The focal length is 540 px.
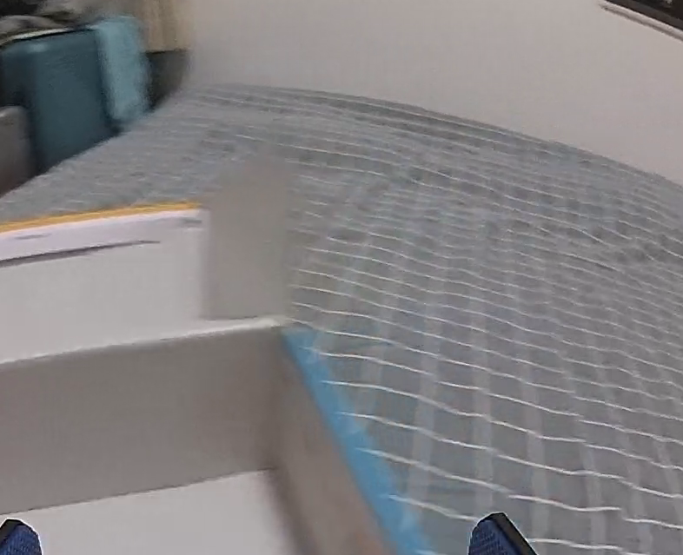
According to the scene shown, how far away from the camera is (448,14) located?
1.098 m

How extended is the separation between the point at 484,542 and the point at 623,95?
1.260 meters

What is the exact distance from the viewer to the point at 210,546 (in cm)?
28.4

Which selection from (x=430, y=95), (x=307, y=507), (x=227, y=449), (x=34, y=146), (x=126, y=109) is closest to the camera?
(x=307, y=507)

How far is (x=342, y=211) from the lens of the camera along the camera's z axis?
0.802m

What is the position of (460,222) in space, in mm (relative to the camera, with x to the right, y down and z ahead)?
(188, -90, 833)

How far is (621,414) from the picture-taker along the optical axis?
18.52 inches

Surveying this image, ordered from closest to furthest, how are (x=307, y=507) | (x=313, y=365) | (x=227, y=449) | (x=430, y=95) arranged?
(x=313, y=365)
(x=307, y=507)
(x=227, y=449)
(x=430, y=95)

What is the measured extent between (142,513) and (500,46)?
1166 millimetres

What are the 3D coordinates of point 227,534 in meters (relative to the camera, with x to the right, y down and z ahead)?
(-0.068, 0.156, 0.294)

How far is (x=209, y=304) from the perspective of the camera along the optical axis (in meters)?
0.502

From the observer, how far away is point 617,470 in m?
0.396

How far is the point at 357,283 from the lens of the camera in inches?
24.18

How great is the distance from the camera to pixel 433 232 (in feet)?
2.580

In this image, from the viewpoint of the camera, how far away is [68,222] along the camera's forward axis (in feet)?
1.483

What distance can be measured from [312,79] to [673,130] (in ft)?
2.856

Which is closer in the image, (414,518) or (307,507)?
(307,507)

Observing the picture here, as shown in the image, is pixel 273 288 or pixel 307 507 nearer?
pixel 307 507

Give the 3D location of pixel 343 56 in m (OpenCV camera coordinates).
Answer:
(0.021, -0.525, 1.191)

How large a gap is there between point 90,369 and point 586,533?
1.159ft

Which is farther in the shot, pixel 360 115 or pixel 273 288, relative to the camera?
pixel 360 115

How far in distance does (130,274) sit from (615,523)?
1.549 ft

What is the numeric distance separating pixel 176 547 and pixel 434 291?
1.423ft
